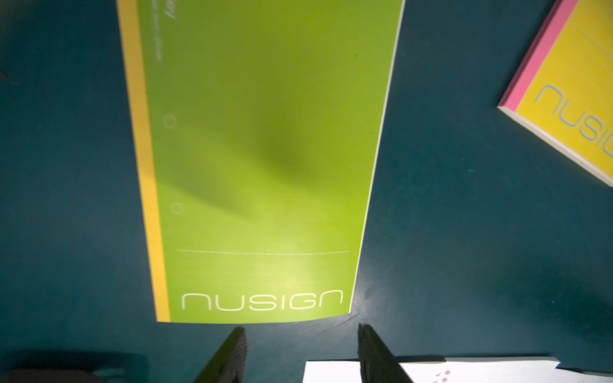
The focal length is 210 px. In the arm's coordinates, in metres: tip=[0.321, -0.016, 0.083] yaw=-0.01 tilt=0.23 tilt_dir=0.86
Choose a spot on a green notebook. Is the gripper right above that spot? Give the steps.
Green notebook: at (265, 149)
Going straight down, the gripper lands at: (289, 242)
Offset right in the picture ≈ -0.015 m
Offset up in the picture ≈ 0.066 m
Picture right, in the arm's axes = (cos(yaw), sin(yaw)) = (cos(-0.01), sin(-0.01)) = (1.000, -0.010)
Picture up, in the arm's axes = (-sin(yaw), cos(yaw)) = (0.010, 1.000)
Move = offset right × picture right + offset up × picture up = -0.015 × (1.000, -0.010) + 0.066 × (0.010, 1.000) = (-0.014, 0.066) m
Target = tip + move = (0.321, -0.016) + (-0.014, 0.066) = (0.307, 0.050) m
Length of the move = √((-0.014)² + 0.066²) = 0.067 m
Lined up (within 0.02 m)? 0.067 ≥ 0.02, so no
